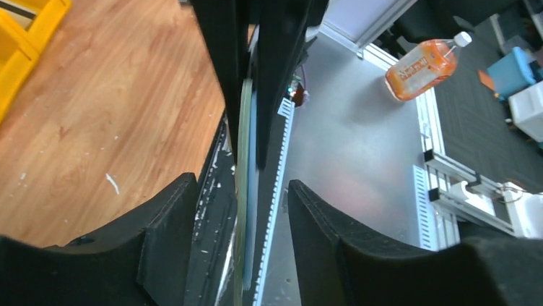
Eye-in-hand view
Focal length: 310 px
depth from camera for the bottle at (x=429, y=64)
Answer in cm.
73.6

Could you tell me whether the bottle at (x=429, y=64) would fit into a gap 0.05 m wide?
no

